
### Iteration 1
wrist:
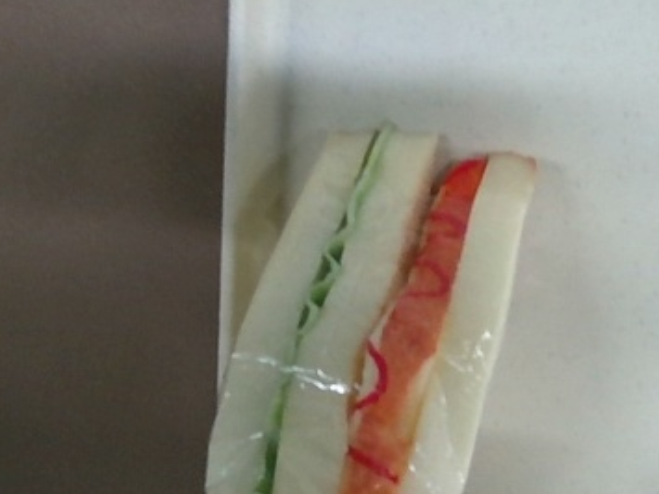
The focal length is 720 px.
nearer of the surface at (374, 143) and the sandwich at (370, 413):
the sandwich at (370, 413)

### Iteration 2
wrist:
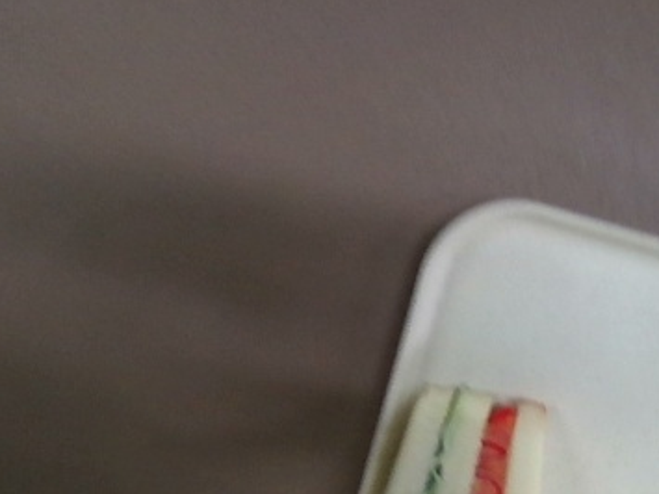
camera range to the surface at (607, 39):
10 inches
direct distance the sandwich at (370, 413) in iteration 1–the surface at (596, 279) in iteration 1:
3 inches
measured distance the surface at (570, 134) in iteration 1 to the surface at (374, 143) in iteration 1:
2 inches
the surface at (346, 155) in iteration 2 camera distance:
11 inches
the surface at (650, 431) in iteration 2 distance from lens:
10 inches
